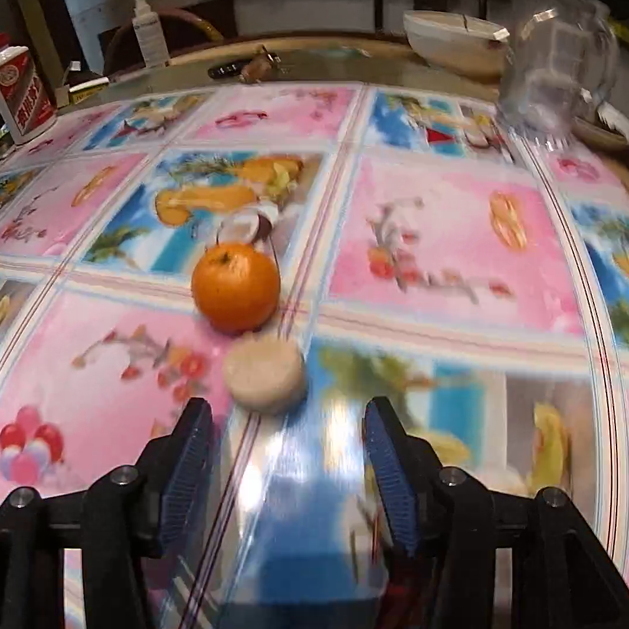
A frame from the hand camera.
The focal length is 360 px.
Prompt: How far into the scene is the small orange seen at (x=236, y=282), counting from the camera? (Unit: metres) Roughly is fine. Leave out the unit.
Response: 0.13

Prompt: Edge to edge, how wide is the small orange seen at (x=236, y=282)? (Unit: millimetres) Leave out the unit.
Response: 36

